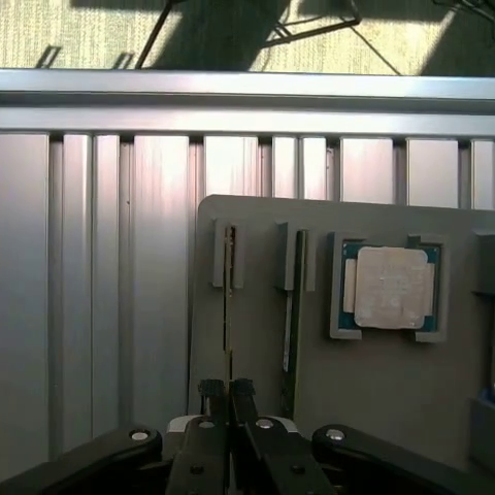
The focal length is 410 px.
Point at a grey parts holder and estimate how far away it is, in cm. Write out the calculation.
Position in the image: (404, 391)
Edges: (192, 322), (487, 340)
Size in the image = √((487 − 192)² + (340 − 322)²) = 296 px
Real size ≈ 16.9 cm
Distance = focal length × real size / size in the image = 410 × 16.9 / 296 = 23.4 cm
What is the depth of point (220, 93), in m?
0.234
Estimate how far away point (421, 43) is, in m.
1.098
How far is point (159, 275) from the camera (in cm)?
23.1
